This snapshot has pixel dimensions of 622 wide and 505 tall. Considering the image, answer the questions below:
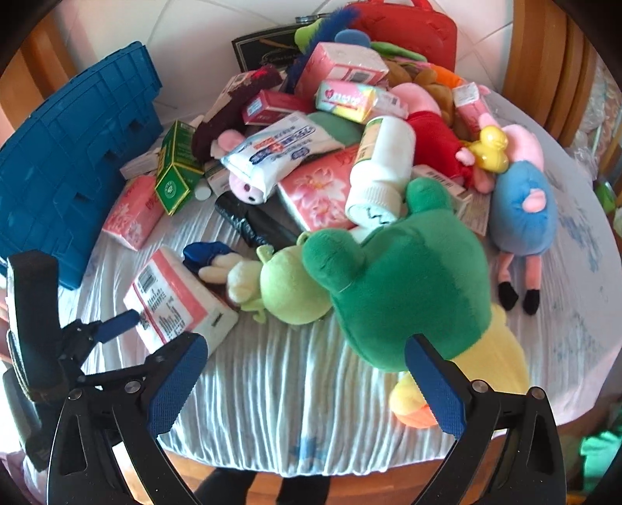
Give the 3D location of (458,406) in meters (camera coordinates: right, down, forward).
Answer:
(0.049, 0.045, 0.056)

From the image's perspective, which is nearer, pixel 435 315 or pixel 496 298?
pixel 435 315

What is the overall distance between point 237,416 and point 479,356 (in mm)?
204

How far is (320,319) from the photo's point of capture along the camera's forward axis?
0.218m

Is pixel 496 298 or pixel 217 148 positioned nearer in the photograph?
pixel 496 298

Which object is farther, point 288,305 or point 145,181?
point 145,181

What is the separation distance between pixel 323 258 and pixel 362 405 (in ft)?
0.445

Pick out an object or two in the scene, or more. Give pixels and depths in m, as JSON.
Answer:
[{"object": "dark green plush duck", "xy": [408, 295], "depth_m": 0.124}]

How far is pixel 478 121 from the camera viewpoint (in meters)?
0.237

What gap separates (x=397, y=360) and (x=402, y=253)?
6.4 centimetres

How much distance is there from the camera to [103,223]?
361 millimetres

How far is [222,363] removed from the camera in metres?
0.212

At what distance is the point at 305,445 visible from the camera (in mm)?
166

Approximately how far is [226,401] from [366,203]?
0.214 metres

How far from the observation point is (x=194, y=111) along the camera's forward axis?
542 millimetres

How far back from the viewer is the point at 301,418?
17.8 centimetres

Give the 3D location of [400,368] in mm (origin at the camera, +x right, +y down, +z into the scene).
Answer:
(59, 65, 134)

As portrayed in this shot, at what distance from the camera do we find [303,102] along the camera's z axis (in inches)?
9.87
